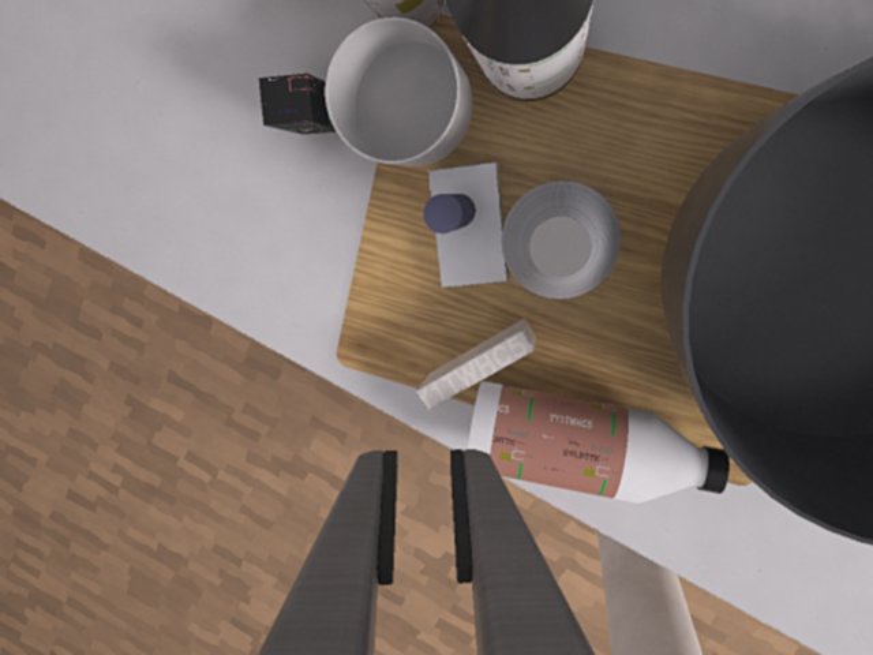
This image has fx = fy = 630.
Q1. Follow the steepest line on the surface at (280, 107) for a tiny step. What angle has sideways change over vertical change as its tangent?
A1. 90 deg

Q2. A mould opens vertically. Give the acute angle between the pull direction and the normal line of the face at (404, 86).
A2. 0 deg

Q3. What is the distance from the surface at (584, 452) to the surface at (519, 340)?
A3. 8.3 centimetres

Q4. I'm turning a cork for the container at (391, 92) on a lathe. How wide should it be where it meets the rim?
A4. 8.0 centimetres

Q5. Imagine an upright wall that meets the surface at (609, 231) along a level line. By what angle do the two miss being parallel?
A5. 35 deg

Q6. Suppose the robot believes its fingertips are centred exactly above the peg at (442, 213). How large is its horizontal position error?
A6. 5.6 centimetres

